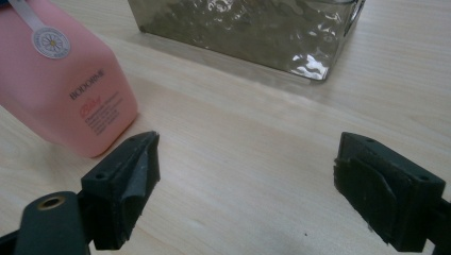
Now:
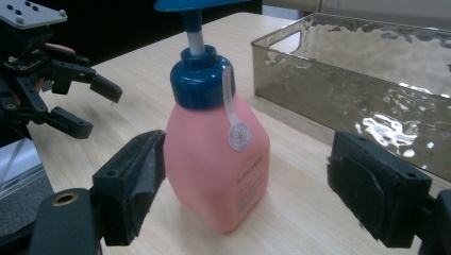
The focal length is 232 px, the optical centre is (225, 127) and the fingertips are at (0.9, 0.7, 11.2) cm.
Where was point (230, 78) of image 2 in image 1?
out of view
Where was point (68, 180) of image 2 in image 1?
out of view
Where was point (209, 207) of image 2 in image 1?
[54, 130]
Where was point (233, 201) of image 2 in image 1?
[78, 118]
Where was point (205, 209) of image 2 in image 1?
[54, 134]
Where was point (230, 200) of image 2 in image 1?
[71, 117]
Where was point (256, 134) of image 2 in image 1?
[82, 43]
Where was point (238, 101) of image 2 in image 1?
[42, 4]
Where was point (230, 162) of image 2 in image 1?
[45, 70]
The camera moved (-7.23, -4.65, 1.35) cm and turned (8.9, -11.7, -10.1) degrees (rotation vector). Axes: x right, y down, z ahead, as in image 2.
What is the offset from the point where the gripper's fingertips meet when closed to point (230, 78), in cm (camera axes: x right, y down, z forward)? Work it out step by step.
Same point in image 1: out of view, so can't triangulate
Estimated depth ~ 13.0 cm
Right of the camera = (x - centre x) * depth / focal length = (230 - 225) * 13.0 / 232 = 0.3 cm
Down from the camera = (y - centre y) * depth / focal length = (78 - 127) * 13.0 / 232 = -2.7 cm
Offset = (right, down, depth) - fingertips = (0.3, -2.7, 13.0) - (0.9, 0.7, 11.2) = (-0.6, -3.4, 1.8) cm
Between the fingers? no
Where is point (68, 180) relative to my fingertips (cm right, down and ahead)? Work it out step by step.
Same point in image 1: out of view, so can't triangulate
Estimated depth ~ 25.2 cm
Right of the camera ~ -17.2 cm
Down from the camera ~ 5.8 cm
Offset = (right, down, depth) - fingertips = (-17.2, 5.8, 25.2) - (0.9, 0.7, 11.2) = (-18.1, 5.1, 14.0) cm
Between the fingers? no
